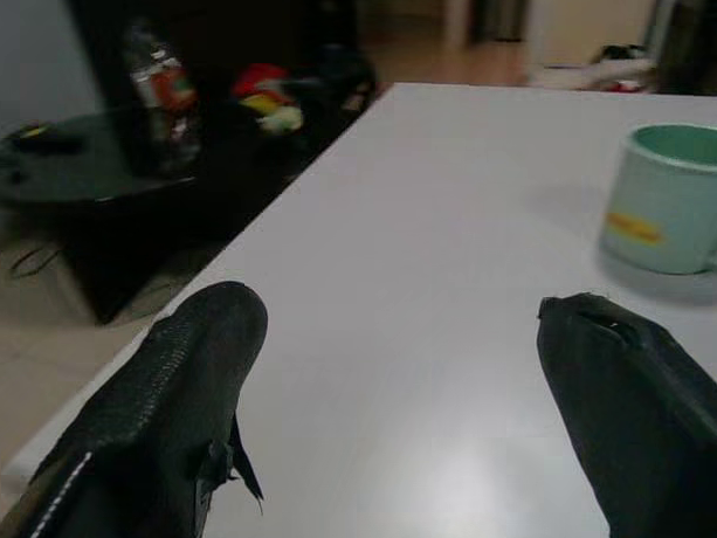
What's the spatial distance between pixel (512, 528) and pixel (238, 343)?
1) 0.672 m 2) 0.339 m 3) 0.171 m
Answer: 3) 0.171 m
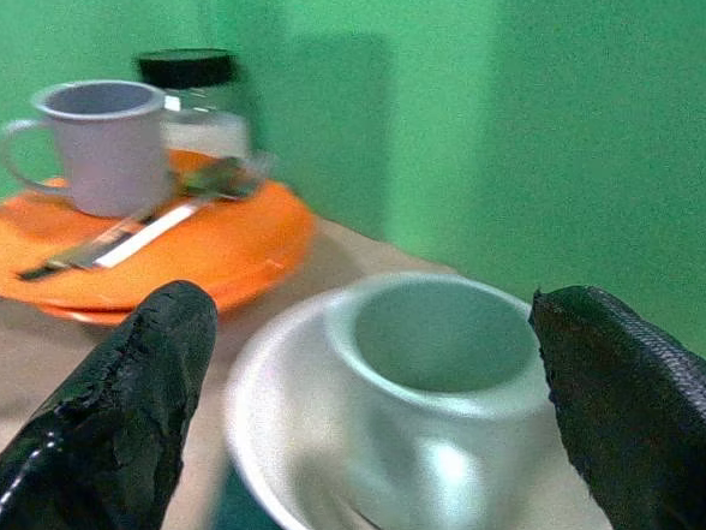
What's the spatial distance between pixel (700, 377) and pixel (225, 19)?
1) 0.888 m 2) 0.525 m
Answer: 2) 0.525 m
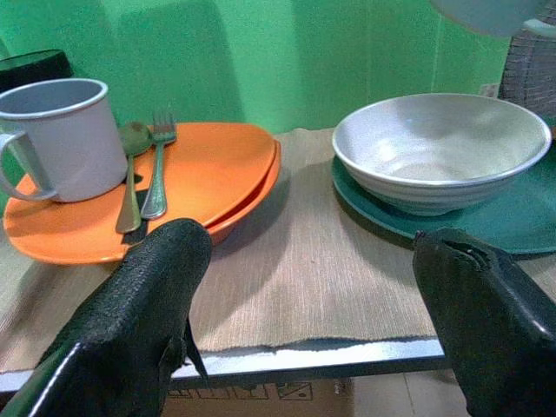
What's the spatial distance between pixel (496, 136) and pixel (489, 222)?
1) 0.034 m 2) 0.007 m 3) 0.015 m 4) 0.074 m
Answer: 4) 0.074 m
